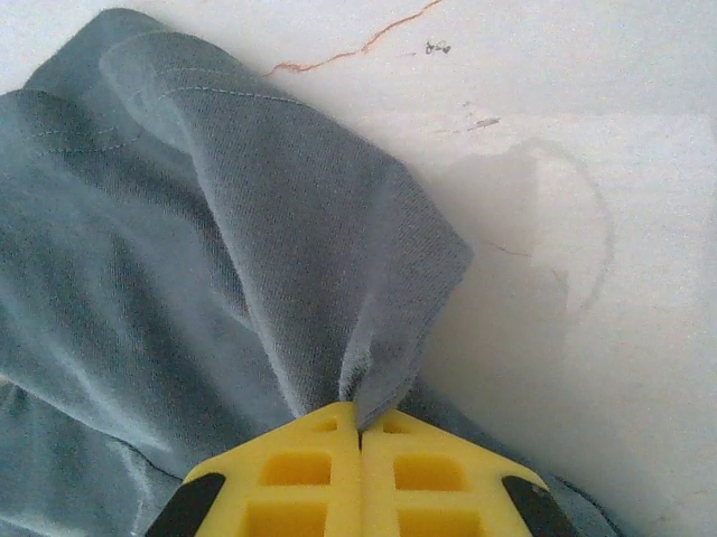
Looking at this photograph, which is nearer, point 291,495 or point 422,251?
point 291,495

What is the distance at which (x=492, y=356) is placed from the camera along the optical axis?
126 millimetres

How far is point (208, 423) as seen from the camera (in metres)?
0.153

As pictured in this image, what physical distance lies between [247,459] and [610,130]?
111mm

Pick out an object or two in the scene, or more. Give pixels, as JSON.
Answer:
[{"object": "t-shirt", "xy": [224, 257]}]

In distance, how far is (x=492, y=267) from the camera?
4.79 inches

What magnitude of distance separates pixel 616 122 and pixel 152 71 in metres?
0.129

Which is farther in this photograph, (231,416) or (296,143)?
(231,416)

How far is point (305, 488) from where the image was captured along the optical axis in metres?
0.061

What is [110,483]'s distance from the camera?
174mm

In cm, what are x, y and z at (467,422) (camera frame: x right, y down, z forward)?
(3.3, 4.5, 12.9)

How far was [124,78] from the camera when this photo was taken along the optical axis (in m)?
0.139

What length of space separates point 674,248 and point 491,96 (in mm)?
60

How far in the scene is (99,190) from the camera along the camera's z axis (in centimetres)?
15.1

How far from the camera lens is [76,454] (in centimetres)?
17.7

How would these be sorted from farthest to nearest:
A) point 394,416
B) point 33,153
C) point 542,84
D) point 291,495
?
point 33,153 > point 542,84 > point 394,416 > point 291,495

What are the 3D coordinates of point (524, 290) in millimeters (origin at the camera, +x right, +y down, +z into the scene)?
(46, 6, 120)

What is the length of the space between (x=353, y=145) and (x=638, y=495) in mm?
126
